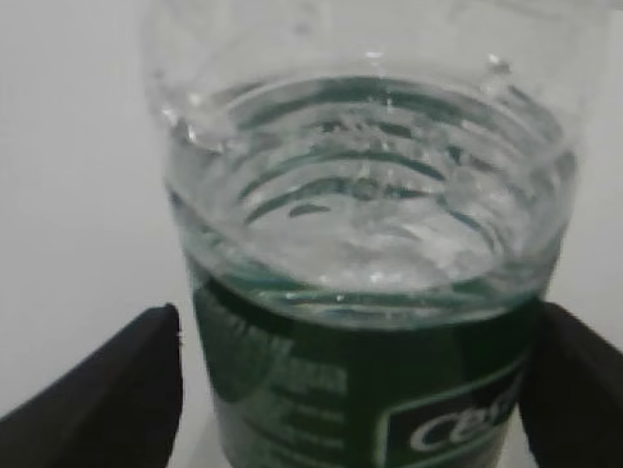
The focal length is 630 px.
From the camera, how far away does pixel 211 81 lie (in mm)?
292

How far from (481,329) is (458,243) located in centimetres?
12.8

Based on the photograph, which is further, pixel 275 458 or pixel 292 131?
pixel 292 131

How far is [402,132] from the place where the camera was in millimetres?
255

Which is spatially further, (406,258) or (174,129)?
(174,129)

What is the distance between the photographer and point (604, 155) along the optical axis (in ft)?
0.772

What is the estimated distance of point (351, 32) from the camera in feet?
1.071

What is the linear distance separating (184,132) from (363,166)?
0.077m

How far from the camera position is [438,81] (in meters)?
0.285

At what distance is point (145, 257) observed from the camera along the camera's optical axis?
207mm

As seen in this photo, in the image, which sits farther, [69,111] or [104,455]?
[69,111]

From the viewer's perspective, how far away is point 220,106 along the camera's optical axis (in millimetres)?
274

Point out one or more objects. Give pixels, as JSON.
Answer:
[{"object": "Yibao mineral water", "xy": [369, 296]}]

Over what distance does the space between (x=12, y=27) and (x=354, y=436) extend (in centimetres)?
33.2

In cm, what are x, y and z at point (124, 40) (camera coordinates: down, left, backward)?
(-10.0, 9.6, -32.7)

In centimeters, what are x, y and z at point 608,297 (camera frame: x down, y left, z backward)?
(1.9, -8.8, -18.3)

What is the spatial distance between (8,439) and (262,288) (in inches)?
1.35

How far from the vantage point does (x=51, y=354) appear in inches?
7.09
